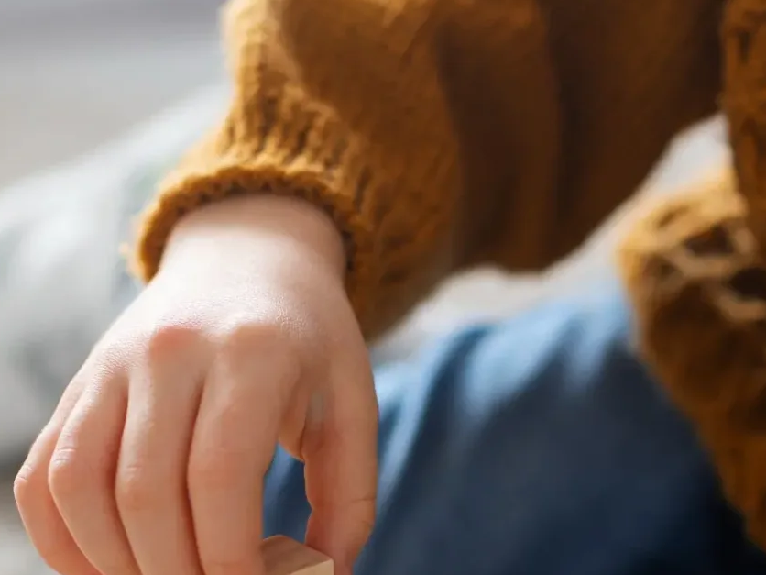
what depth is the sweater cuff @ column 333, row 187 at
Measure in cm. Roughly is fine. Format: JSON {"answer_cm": 60}
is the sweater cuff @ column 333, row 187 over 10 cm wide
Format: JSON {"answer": false}
